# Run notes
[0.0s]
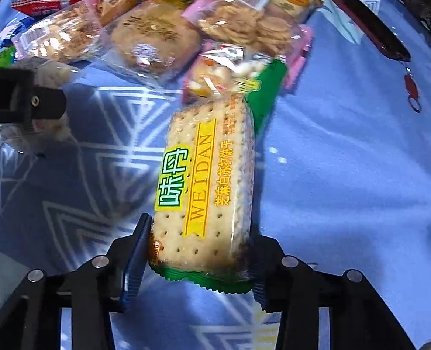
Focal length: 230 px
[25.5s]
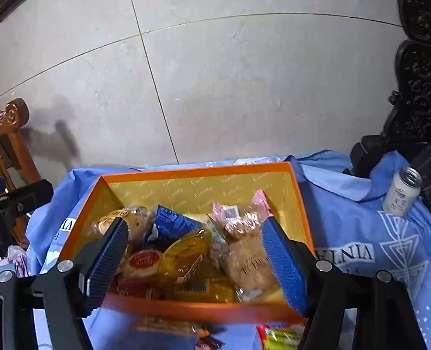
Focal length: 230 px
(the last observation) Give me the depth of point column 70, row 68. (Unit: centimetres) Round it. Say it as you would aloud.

thirty-eight centimetres

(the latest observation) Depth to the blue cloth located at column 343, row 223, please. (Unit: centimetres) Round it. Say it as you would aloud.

thirty-six centimetres

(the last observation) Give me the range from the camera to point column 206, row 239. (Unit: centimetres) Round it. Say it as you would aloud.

thirty-one centimetres

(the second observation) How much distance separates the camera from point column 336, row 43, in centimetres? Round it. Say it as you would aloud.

thirty-one centimetres

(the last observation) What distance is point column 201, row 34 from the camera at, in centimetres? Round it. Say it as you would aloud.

thirty-three centimetres

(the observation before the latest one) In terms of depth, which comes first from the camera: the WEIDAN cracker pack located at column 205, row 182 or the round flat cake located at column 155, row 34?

the WEIDAN cracker pack

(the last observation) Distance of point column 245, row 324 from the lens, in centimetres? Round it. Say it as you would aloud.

twenty-seven centimetres

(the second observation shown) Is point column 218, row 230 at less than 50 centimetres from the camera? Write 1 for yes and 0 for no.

1

